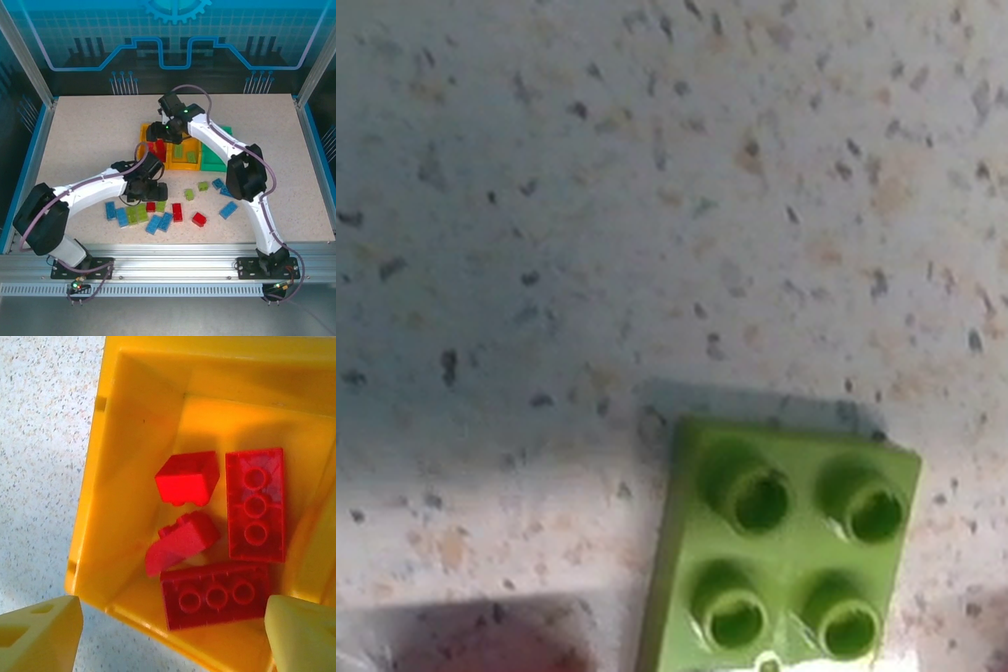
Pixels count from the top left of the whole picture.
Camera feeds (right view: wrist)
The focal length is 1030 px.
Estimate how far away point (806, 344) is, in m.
0.14
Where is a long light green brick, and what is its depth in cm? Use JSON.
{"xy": [774, 644], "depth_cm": 14.0}
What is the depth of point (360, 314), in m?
0.13
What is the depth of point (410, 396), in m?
0.13
